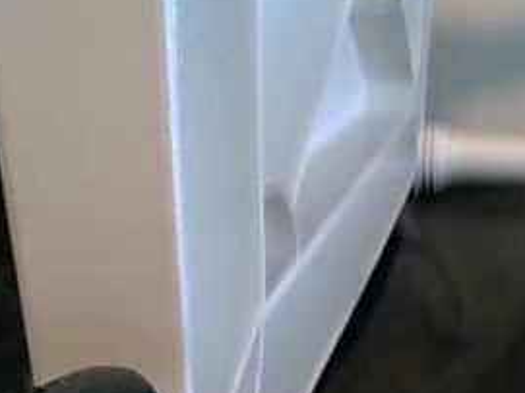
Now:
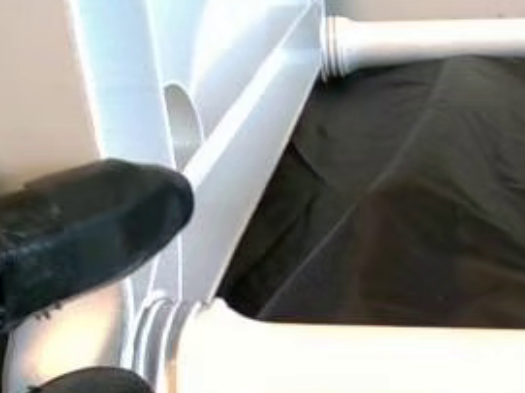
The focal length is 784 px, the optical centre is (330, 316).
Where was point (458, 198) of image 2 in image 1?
out of view
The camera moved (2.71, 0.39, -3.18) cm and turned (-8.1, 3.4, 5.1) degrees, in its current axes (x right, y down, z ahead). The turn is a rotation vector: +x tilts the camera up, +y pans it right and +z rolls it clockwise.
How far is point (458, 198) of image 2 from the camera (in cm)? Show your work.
In image 1: out of view, so can't triangulate
Depth by eye ≈ 36.8 cm
